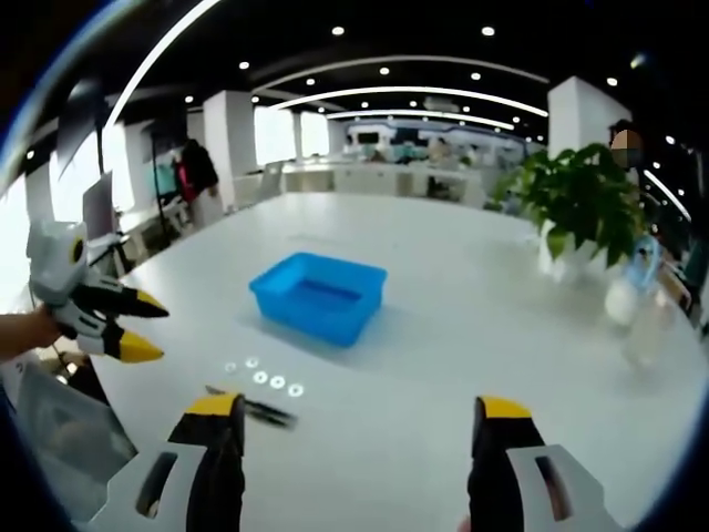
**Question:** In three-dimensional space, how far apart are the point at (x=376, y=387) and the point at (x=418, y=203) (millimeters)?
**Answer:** Close to 836 millimeters.

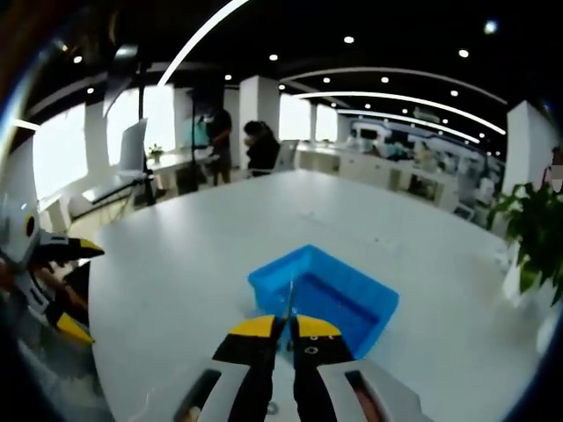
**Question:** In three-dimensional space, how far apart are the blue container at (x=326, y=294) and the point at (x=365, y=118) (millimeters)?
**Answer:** Close to 5743 millimeters.

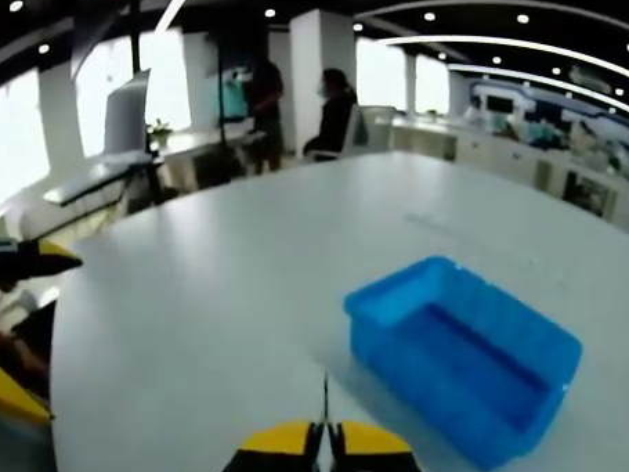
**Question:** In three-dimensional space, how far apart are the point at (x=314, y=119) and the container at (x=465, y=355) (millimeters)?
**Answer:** Close to 3891 millimeters.

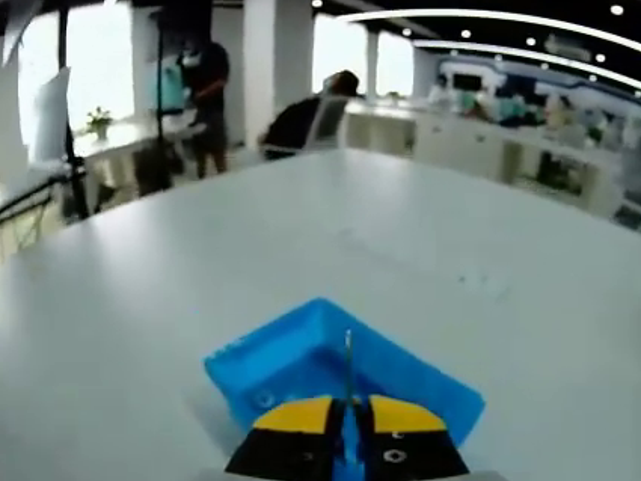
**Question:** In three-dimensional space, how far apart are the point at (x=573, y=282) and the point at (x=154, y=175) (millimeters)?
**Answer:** Close to 2549 millimeters.

